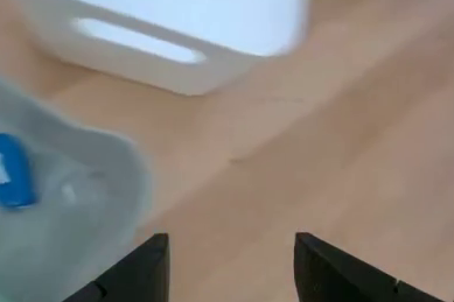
Does aligning the hand with the blue stapler at 5,176 involve moving right? Answer: no
Report the distance the blue stapler at 5,176 lies ahead of the fingertips along the gripper's heading. Answer: Around 0.081 m forward.
